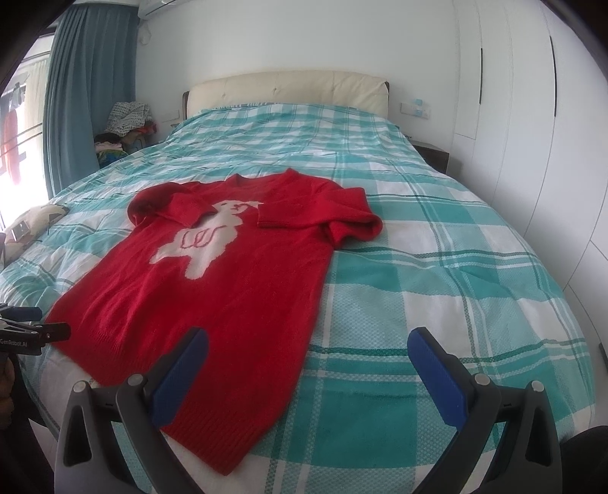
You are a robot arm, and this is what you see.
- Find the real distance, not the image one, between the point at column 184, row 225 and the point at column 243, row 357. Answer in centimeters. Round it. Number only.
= 27
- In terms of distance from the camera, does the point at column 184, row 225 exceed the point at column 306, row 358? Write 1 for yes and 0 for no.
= 1
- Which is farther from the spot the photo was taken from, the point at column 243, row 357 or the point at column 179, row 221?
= point at column 179, row 221
